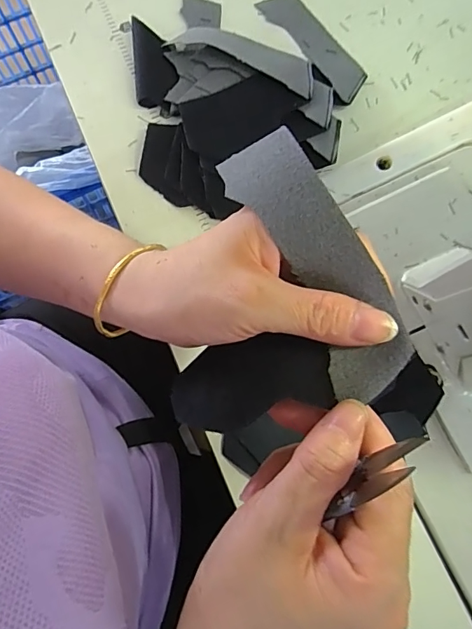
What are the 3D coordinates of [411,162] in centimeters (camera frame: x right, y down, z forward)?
(14.0, -12.2, 35.8)

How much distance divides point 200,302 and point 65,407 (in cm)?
8.1

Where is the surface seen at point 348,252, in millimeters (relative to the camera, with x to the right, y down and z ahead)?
(47, -26, 189)

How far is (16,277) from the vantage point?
0.917 feet

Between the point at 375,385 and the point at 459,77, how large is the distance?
0.343 m

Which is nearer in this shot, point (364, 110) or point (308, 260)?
point (308, 260)

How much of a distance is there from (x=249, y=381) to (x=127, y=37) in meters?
0.359

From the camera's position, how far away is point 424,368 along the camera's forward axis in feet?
1.061

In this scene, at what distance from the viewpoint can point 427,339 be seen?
32.3cm

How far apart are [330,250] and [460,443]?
8.09 inches

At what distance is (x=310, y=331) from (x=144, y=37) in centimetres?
32.9

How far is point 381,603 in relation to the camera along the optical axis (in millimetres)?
159

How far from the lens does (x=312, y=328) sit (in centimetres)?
18.5

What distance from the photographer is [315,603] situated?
0.163 meters

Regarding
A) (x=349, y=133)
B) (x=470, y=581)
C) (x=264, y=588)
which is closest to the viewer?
(x=264, y=588)

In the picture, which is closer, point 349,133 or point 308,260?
point 308,260

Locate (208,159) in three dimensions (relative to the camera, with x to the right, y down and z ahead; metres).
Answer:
(-0.021, -0.123, 0.345)

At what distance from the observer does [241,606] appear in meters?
0.170

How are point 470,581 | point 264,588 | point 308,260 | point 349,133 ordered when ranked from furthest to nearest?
point 349,133
point 470,581
point 308,260
point 264,588

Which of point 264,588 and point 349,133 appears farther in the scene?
point 349,133

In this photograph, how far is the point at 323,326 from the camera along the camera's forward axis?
184 mm

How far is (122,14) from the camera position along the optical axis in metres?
0.394

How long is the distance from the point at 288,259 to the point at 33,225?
0.514 feet
